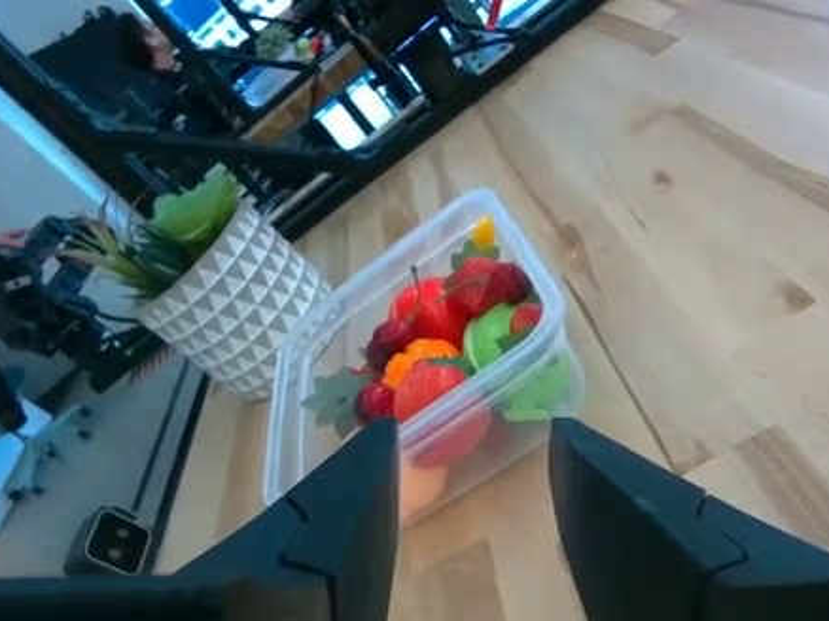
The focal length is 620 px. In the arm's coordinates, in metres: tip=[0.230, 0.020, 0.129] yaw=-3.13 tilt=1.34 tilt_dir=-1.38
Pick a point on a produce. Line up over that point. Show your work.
Produce: at (453, 339)
Where the gripper would land: below the image
Gap right in the image ≈ -0.075 m
Gap up in the image ≈ 0.195 m
Image right, in the arm's axes = (cos(yaw), sin(yaw)) = (cos(-3.13), sin(-3.13)) = (-1.000, -0.012)
Image up, in the arm's axes = (-sin(yaw), cos(yaw)) = (0.012, -1.000)
Move = gap right * image right + gap up * image up = -0.075 * (-1.000, -0.012) + 0.195 * (0.012, -1.000) = (0.077, -0.194) m
Target = tip + move = (0.230, 0.020) + (0.077, -0.194) = (0.307, -0.174) m
Distance to move = sqrt(0.077^2 + (-0.194)^2) = 0.209 m
Lined up already (within 0.02 m)? 0.209 >= 0.02, so no
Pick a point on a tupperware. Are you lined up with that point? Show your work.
Tupperware: at (324, 360)
Where the gripper would land: below the image
Gap right in the image ≈ -0.170 m
Gap up in the image ≈ 0.237 m
Image right, in the arm's axes = (cos(yaw), sin(yaw)) = (cos(-3.13), sin(-3.13)) = (-1.000, -0.012)
Image up, in the arm's axes = (-sin(yaw), cos(yaw)) = (0.012, -1.000)
Move = gap right * image right + gap up * image up = -0.170 * (-1.000, -0.012) + 0.237 * (0.012, -1.000) = (0.173, -0.235) m
Target = tip + move = (0.230, 0.020) + (0.173, -0.235) = (0.403, -0.215) m
Distance to move = sqrt(0.173^2 + (-0.235)^2) = 0.292 m
Lined up (within 0.02 m)? 0.292 >= 0.02, so no
